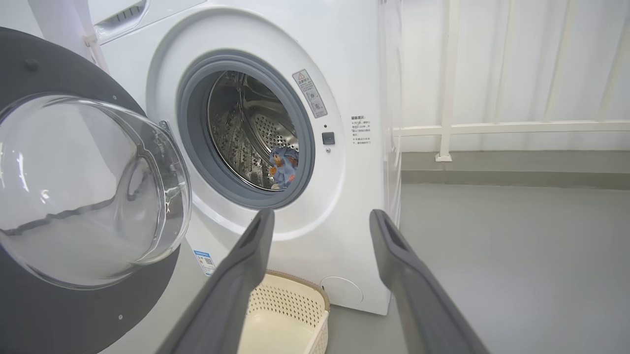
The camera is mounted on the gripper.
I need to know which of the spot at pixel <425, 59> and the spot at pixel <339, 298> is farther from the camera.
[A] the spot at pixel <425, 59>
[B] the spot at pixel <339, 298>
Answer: A
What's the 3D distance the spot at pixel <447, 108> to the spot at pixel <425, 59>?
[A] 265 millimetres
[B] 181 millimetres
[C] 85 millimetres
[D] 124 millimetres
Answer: A
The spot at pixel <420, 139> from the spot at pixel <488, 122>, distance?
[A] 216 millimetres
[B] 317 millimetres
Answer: B
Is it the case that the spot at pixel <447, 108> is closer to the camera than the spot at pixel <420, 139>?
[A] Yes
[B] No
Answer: A
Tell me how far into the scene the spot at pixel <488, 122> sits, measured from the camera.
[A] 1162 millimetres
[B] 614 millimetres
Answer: A
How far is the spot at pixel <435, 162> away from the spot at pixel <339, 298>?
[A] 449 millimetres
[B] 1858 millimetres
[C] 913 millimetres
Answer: C
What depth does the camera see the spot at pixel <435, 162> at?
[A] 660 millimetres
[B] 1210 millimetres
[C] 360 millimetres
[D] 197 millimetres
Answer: B
